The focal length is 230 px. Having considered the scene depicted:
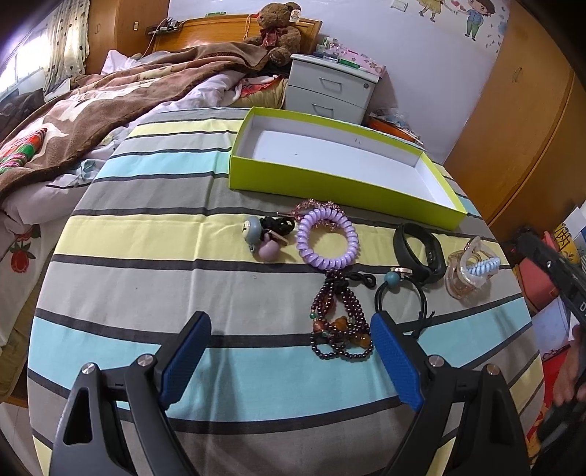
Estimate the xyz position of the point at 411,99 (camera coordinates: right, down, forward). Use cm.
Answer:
(73.9, -93.2, 98.8)

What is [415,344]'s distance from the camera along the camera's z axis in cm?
8.0

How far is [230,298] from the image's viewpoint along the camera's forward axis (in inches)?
5.36

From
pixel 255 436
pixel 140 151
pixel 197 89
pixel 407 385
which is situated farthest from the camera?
pixel 197 89

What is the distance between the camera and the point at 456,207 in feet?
0.753

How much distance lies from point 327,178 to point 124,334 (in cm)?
19.2

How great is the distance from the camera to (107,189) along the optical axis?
16.8 centimetres

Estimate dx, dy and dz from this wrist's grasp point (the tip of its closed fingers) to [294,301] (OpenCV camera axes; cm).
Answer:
(0.3, -0.3, 1.4)

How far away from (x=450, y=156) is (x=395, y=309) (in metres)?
1.471

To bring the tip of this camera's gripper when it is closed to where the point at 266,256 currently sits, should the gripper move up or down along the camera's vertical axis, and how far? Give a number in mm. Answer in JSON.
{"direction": "up", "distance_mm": 32}

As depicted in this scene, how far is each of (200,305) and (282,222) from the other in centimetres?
8.5

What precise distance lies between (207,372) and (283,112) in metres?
0.302

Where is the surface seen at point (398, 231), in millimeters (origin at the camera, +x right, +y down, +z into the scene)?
(100, -18, 190)

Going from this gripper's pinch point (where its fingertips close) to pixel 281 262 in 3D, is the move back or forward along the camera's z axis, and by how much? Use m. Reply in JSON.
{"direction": "forward", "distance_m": 0.029}

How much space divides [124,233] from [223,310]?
0.106 meters

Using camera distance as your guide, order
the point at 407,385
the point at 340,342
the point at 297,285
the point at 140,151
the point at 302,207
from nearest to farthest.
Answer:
1. the point at 407,385
2. the point at 340,342
3. the point at 297,285
4. the point at 302,207
5. the point at 140,151

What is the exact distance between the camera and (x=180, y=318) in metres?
0.121

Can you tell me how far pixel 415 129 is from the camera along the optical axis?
1.118 m

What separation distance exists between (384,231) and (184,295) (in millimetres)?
180

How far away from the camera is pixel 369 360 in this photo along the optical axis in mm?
128

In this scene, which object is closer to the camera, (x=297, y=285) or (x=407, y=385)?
(x=407, y=385)

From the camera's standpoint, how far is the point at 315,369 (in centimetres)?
12.0

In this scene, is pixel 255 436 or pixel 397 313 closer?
pixel 255 436

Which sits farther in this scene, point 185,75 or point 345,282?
point 185,75

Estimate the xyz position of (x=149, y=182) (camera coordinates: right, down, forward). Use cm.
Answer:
(-13.7, -6.8, 18.2)

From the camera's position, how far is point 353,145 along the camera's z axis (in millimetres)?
299

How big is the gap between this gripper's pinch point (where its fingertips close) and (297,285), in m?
0.025
